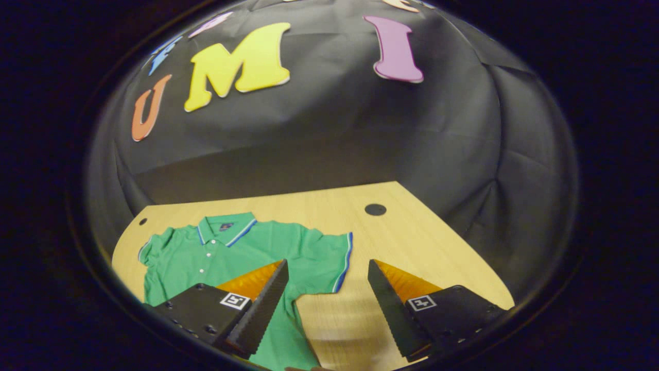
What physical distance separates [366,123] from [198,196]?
594 mm

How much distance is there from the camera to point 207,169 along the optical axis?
1.281 feet

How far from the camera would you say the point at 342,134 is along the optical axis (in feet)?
1.303

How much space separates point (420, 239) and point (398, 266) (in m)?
0.087

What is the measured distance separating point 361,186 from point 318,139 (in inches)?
8.37

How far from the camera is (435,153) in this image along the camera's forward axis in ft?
1.394

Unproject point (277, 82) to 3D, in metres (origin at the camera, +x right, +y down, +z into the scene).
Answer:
(-0.131, -0.300, 0.306)

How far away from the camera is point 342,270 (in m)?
0.223

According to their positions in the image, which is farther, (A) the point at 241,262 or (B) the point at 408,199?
(B) the point at 408,199

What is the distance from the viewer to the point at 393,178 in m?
0.511

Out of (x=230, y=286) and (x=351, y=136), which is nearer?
(x=230, y=286)

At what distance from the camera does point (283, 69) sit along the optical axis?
290mm

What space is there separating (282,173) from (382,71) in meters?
0.417

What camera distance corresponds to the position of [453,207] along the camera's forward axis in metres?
0.483

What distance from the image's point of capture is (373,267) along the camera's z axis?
13.1 cm

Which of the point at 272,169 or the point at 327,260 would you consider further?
the point at 272,169

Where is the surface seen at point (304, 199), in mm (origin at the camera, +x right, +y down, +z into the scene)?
(-73, 29, 458)
